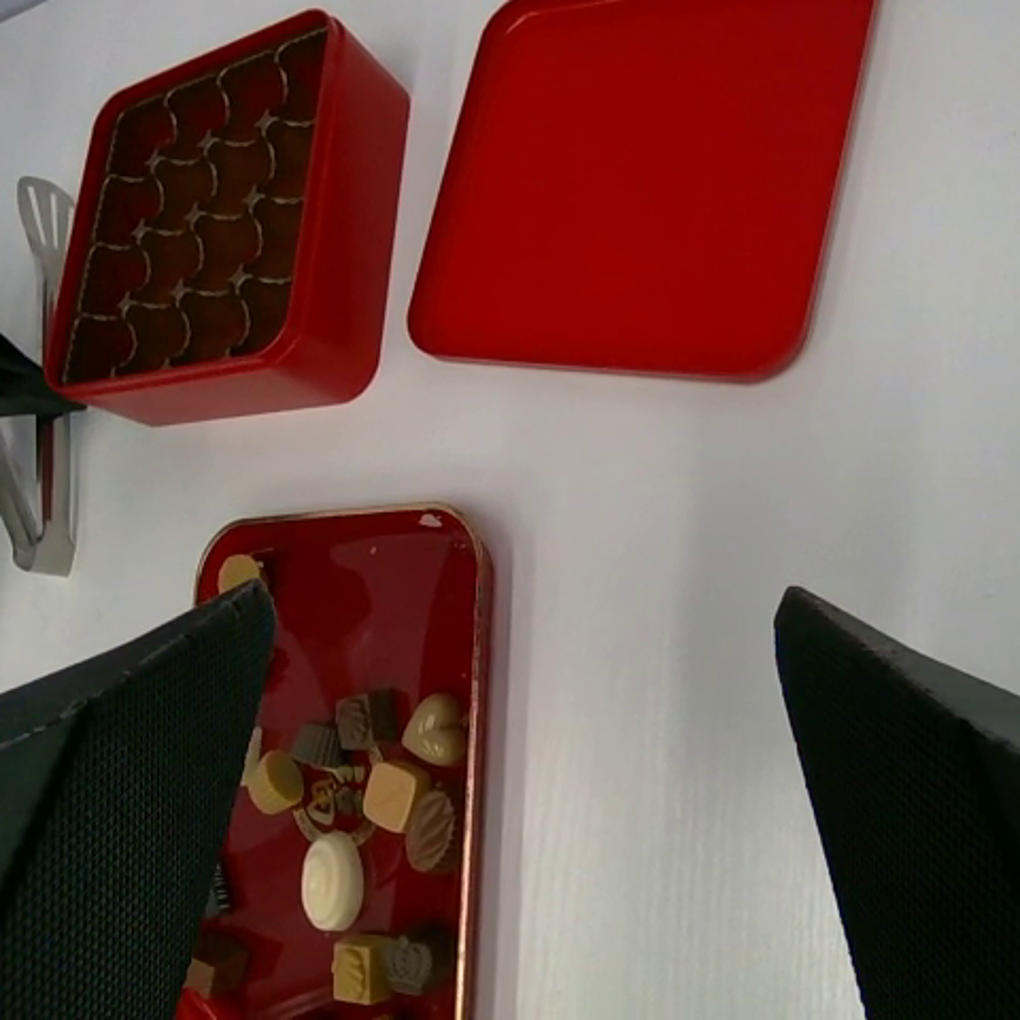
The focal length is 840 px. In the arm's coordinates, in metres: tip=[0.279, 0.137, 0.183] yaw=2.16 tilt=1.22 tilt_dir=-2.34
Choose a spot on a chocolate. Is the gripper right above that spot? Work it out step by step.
Chocolate: at (436, 823)
Where the gripper would land: (766, 680)
Offset right in the picture ≈ -0.127 m
Offset up in the picture ≈ -0.051 m
Picture right, in the arm's axes = (cos(yaw), sin(yaw)) = (cos(2.16), sin(2.16)) = (-0.556, 0.831)
Picture up, in the arm's axes = (-sin(yaw), cos(yaw)) = (-0.831, -0.556)
Move = offset right × picture right + offset up × picture up = -0.127 × (-0.556, 0.831) + (-0.051) × (-0.831, -0.556) = (0.113, -0.077) m
Target = tip + move = (0.279, 0.137) + (0.113, -0.077) = (0.392, 0.060) m
Distance to move = √(0.113² + (-0.077)²) = 0.137 m
Lined up (within 0.02 m)? 0.137 ≥ 0.02, so no
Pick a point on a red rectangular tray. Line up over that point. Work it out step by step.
Red rectangular tray: at (228, 260)
Where the gripper would land: (766, 680)
Offset right in the picture ≈ -0.237 m
Offset up in the picture ≈ 0.207 m
Picture right, in the arm's axes = (cos(yaw), sin(yaw)) = (cos(2.16), sin(2.16)) = (-0.556, 0.831)
Picture up, in the arm's axes = (-sin(yaw), cos(yaw)) = (-0.831, -0.556)
Move = offset right × picture right + offset up × picture up = -0.237 × (-0.556, 0.831) + 0.207 × (-0.831, -0.556) = (-0.040, -0.312) m
Target = tip + move = (0.279, 0.137) + (-0.040, -0.312) = (0.239, -0.175) m
Distance to move = √((-0.040)² + (-0.312)²) = 0.315 m
Already lined up (within 0.02 m)? 0.315 ≥ 0.02, so no
